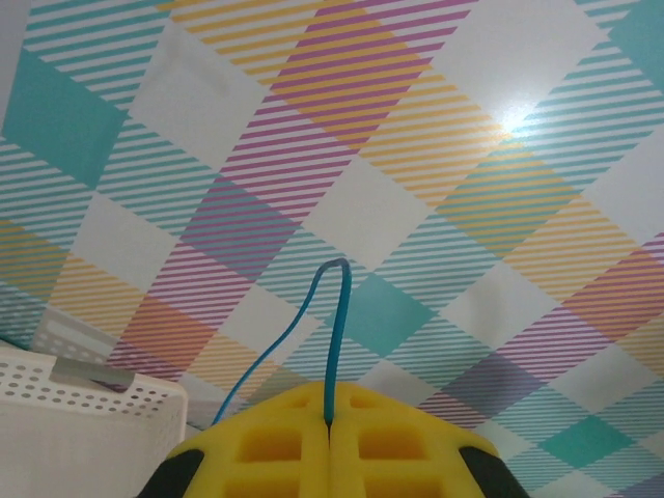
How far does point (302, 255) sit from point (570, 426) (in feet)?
1.372

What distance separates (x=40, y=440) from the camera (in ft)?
1.414

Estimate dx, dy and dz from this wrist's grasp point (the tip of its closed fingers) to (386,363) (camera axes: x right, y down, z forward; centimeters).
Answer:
(7.0, 9.7, 38.4)

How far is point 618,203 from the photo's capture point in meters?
0.352

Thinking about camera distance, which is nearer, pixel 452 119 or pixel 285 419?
pixel 285 419

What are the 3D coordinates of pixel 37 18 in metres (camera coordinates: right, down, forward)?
(-0.217, -0.175, 0.304)

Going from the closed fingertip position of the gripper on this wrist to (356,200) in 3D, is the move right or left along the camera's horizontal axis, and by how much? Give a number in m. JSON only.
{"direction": "right", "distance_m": 0.026}

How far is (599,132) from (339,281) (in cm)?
25.8

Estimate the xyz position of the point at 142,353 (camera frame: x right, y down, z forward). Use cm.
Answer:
(-22.4, 12.6, 49.5)

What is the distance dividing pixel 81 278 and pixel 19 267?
0.067 m

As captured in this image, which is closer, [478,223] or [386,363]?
[478,223]

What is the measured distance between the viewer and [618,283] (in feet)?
1.298

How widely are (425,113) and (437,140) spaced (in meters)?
0.025

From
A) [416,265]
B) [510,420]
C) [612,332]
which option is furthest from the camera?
[510,420]

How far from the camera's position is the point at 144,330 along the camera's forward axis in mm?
475

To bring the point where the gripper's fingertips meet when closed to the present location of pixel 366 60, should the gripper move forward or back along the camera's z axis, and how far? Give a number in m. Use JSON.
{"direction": "forward", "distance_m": 0.212}

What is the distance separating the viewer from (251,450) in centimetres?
7.2

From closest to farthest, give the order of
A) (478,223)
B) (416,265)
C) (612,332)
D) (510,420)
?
(478,223) < (416,265) < (612,332) < (510,420)

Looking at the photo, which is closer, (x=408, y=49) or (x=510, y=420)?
(x=408, y=49)

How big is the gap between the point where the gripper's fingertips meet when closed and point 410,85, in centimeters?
28.0

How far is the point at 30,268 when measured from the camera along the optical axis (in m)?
0.436

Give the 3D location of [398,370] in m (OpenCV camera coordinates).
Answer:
(0.086, 0.143, 0.481)

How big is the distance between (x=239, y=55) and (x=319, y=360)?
33.3 centimetres

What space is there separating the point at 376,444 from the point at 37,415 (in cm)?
51.6

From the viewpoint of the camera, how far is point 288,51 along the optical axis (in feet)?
0.998

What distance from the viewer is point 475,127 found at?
32.5cm

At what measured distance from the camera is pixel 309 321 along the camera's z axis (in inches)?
17.66
